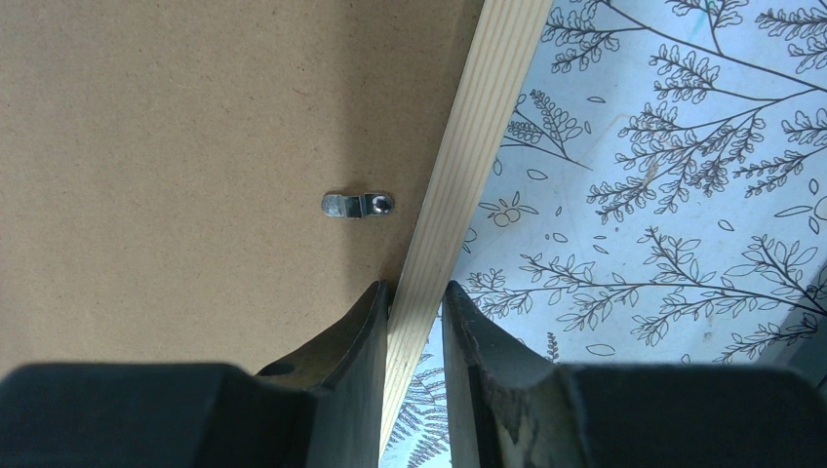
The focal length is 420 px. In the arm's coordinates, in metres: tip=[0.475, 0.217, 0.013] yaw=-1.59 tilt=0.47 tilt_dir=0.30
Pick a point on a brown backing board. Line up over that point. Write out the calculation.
Brown backing board: at (196, 111)
Where the gripper would land: (415, 289)
Offset right in the image ≈ -0.069 m
Offset up in the image ≈ 0.061 m
Image right, in the arm's axes = (cos(yaw), sin(yaw)) = (cos(-1.59), sin(-1.59)) = (-0.019, -1.000)
Image up, in the arm's axes = (-sin(yaw), cos(yaw)) = (1.000, -0.019)
Move = offset right × image right + offset up × image up = -0.069 × (-0.019, -1.000) + 0.061 × (1.000, -0.019) = (0.062, 0.068) m
Target = tip + move = (0.475, 0.217) + (0.062, 0.068) = (0.537, 0.285) m
Length of the move = √(0.062² + 0.068²) = 0.092 m
Lined up to begin with (within 0.02 m)? 0.092 ≥ 0.02, so no
